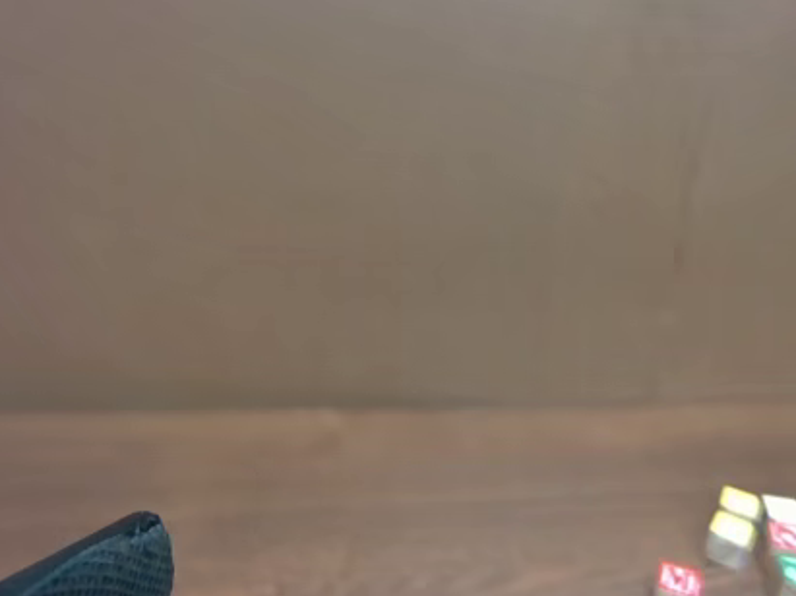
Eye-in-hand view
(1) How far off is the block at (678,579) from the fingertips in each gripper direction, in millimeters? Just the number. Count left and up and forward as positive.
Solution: [-145, -315, 277]
